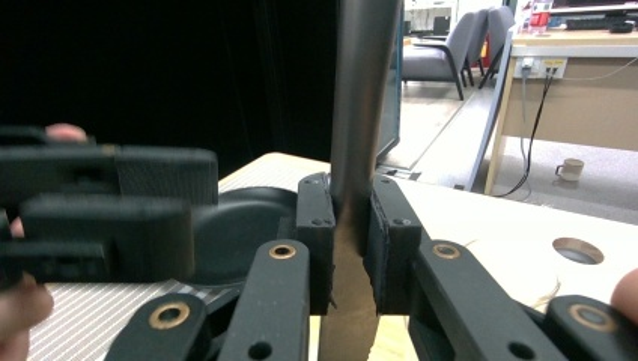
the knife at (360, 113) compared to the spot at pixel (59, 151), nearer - the knife at (360, 113)
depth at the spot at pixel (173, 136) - 1.24 m
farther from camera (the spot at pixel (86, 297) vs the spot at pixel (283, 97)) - the spot at pixel (283, 97)
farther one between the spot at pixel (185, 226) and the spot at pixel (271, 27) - the spot at pixel (271, 27)
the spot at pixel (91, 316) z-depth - 0.36 m
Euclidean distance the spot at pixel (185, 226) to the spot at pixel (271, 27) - 1.50 m
